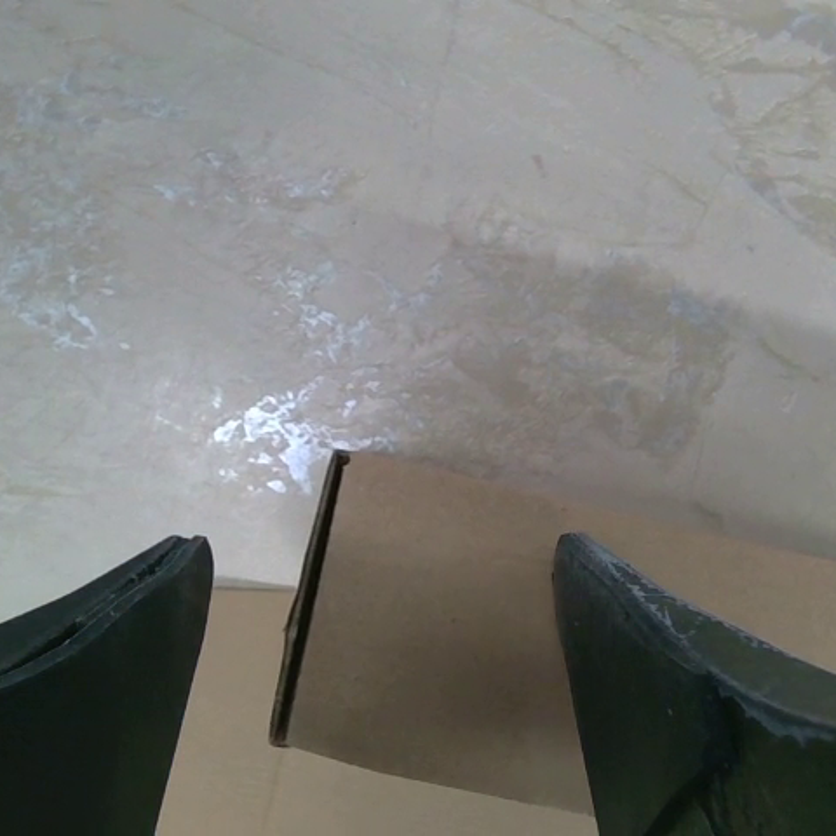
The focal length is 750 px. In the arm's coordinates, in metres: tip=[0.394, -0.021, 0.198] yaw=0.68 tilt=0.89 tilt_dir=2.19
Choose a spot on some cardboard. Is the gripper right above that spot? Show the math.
Cardboard: pixel (420, 695)
Where the gripper would land: (379, 551)
Error right in the picture ≈ 0.008 m
Error up in the picture ≈ -0.027 m
Picture right, in the arm's axes = (cos(yaw), sin(yaw)) = (cos(0.68), sin(0.68)) = (0.778, 0.629)
Picture up, in the arm's axes = (-sin(yaw), cos(yaw)) = (-0.629, 0.778)
Move = error right × picture right + error up × picture up = 0.008 × (0.778, 0.629) + (-0.027) × (-0.629, 0.778) = (0.023, -0.016) m
Target = tip + move = (0.394, -0.021) + (0.023, -0.016) = (0.417, -0.037) m
Length of the move = √(0.023² + (-0.016)²) = 0.028 m
Lined up (within 0.02 m)? 0.028 ≥ 0.02, so no
